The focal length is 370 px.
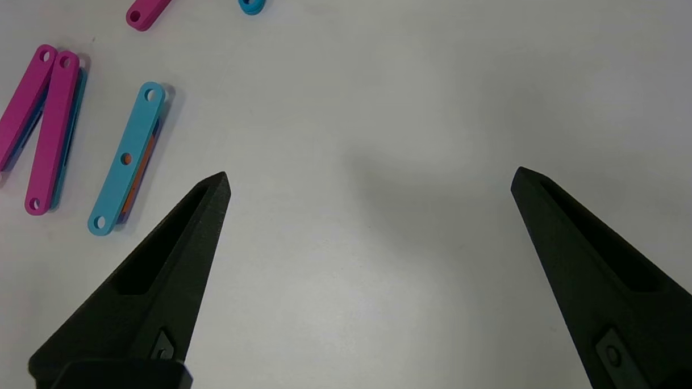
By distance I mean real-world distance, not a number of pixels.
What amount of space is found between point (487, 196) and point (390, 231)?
6.4 cm

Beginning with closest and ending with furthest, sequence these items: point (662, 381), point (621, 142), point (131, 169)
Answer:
1. point (662, 381)
2. point (621, 142)
3. point (131, 169)

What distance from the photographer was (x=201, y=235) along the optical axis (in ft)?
0.326

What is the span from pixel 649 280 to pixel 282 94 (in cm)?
23.2

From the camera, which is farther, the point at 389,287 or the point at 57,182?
the point at 57,182

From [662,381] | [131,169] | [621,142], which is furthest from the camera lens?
[131,169]

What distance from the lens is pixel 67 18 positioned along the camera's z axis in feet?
0.985

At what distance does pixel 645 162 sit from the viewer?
218 millimetres

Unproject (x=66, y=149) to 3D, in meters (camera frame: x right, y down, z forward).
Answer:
(-0.221, -0.035, 0.288)

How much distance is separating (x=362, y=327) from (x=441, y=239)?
0.249ft

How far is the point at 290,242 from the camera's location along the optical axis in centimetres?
25.1

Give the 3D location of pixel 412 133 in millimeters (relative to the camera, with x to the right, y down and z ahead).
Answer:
(43, -40, 243)

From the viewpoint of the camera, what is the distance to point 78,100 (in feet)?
0.952

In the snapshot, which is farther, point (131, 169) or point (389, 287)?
point (131, 169)

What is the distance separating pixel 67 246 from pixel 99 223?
4.2 cm

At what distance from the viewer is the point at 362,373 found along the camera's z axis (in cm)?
23.4

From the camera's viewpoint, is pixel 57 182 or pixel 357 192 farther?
pixel 57 182

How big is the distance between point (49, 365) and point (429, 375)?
21.2cm

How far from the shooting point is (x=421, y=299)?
0.232 meters

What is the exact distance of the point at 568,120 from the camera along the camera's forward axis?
0.228 meters

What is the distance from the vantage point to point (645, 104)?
0.726 ft

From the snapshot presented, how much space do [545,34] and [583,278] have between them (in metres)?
0.207

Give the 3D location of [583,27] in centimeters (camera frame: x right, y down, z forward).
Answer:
(14.9, -10.4, 23.2)
